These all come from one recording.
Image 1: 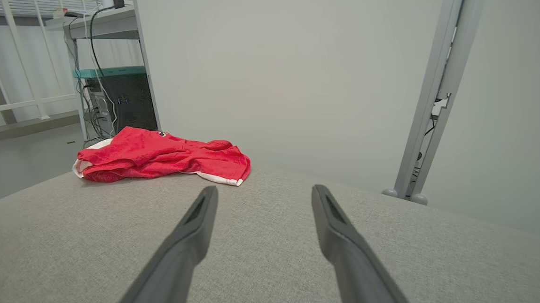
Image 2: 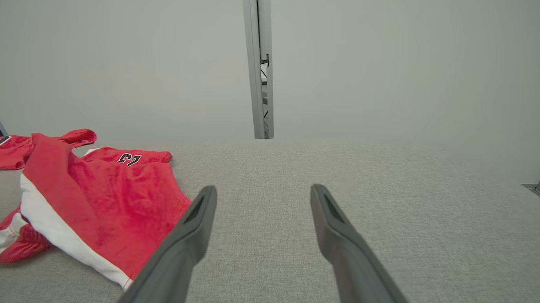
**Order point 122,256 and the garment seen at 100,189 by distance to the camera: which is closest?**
The closer one is point 122,256.

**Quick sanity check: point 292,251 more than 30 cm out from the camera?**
No.

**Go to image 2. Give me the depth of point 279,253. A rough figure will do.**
Looks like 21 cm.

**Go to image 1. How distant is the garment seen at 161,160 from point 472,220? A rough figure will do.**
Around 50 cm.

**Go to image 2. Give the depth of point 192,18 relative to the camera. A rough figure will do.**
62 cm from the camera.

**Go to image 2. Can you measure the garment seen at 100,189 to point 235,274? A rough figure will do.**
It's about 17 cm.

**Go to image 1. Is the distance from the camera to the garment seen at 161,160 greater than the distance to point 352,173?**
No.

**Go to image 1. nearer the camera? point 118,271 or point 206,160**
I'd say point 118,271.

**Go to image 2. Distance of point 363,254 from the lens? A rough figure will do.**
It's about 7 cm away.

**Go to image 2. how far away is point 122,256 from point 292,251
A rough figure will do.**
I get 15 cm.

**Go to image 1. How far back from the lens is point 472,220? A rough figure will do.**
33 cm, roughly.

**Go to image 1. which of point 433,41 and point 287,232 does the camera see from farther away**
Point 433,41, it's more distant.

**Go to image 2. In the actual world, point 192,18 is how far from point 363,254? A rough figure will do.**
71 cm or so.

